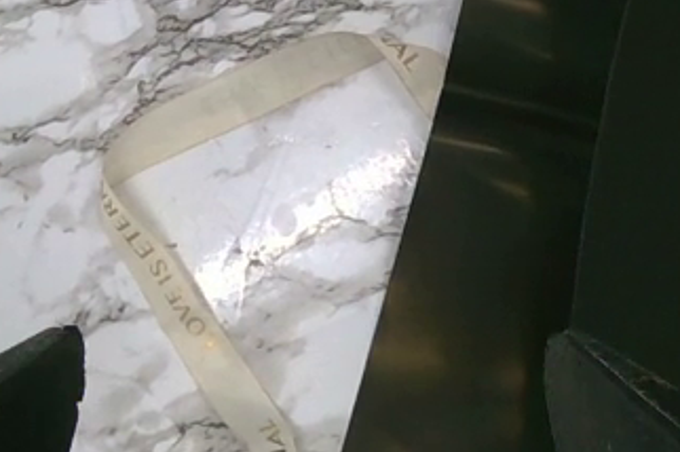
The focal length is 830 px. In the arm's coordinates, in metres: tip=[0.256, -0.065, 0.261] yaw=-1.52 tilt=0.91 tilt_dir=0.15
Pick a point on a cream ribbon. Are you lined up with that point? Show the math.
Cream ribbon: pixel (262, 85)
Spot straight below the gripper: (398, 298)
Offset right in the picture ≈ -0.064 m
Offset up in the picture ≈ 0.101 m
Picture right, in the arm's axes = (cos(yaw), sin(yaw)) = (cos(-1.52), sin(-1.52)) = (0.051, -0.999)
Picture up, in the arm's axes = (-sin(yaw), cos(yaw)) = (0.999, 0.051)
Move = offset right * picture right + offset up * picture up = -0.064 * (0.051, -0.999) + 0.101 * (0.999, 0.051) = (0.098, 0.069) m
Goal = tip + move = (0.256, -0.065) + (0.098, 0.069) = (0.354, 0.004) m
Distance to move = sqrt(0.098^2 + 0.069^2) = 0.120 m
Lined up (within 0.02 m)? 0.120 >= 0.02, so no
